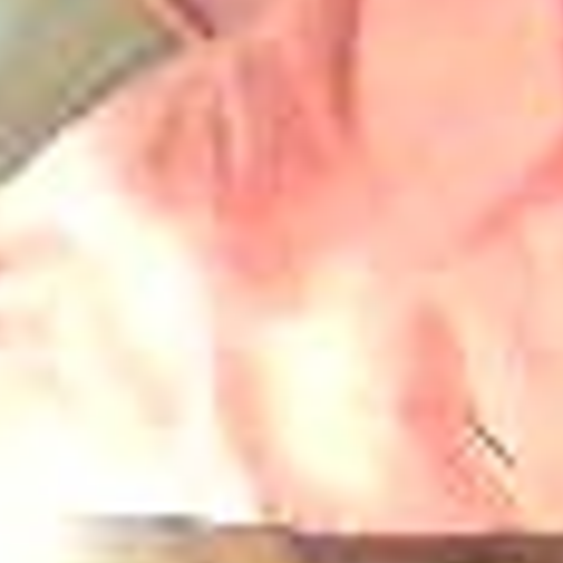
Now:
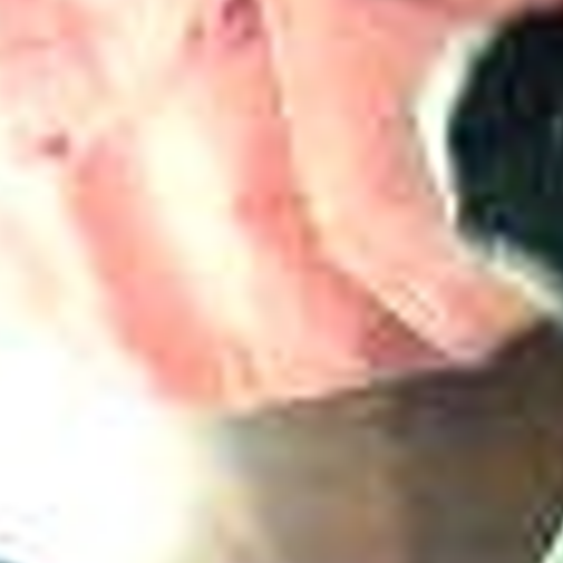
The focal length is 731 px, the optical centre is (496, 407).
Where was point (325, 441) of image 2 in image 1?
out of view
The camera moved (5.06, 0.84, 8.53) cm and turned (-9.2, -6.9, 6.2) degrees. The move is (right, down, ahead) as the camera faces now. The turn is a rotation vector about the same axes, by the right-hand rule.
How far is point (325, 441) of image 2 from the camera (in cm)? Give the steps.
Match in image 1: out of view, so can't triangulate
Estimated depth ≈ 21.8 cm
